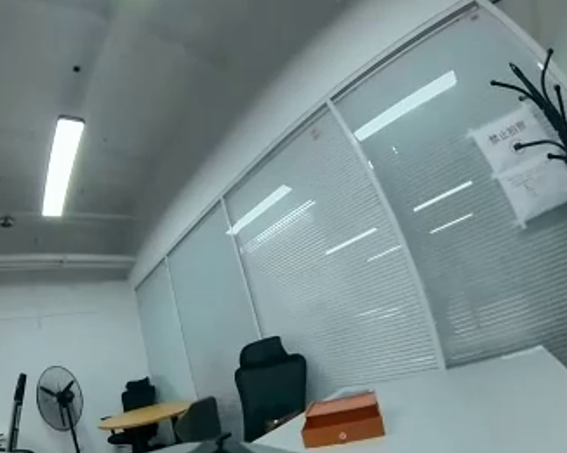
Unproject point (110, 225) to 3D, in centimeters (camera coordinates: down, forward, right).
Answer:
(-15.0, 357.6, -262.0)

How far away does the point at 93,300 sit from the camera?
9.718ft

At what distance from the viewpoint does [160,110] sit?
2714 mm

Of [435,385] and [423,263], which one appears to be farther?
[423,263]

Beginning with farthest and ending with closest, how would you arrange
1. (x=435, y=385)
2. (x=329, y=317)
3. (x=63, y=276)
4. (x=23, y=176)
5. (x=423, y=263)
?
1. (x=63, y=276)
2. (x=23, y=176)
3. (x=329, y=317)
4. (x=423, y=263)
5. (x=435, y=385)

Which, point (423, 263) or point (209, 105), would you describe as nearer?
point (423, 263)

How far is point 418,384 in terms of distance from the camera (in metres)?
0.989

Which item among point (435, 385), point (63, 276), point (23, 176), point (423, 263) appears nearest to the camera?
point (435, 385)

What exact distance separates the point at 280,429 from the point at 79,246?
152.08 inches

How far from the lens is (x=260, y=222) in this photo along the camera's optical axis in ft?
6.478

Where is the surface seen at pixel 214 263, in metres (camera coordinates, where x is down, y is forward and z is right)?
(0.310, 2.229, -0.589)

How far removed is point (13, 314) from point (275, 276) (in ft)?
11.324

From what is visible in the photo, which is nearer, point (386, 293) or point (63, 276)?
point (386, 293)

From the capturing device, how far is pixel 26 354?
2011 millimetres

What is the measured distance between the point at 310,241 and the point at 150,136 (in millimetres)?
2397

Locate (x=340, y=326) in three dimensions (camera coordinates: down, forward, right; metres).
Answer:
(0.555, 1.463, 0.343)

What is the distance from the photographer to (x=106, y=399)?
2.351 meters

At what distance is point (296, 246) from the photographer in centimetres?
174.4

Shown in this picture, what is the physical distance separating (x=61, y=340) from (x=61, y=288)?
2.501ft

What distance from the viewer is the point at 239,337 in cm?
192.0

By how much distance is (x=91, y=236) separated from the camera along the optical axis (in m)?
3.396

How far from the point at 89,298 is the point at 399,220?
3.742m

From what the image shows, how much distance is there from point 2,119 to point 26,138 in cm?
35.3
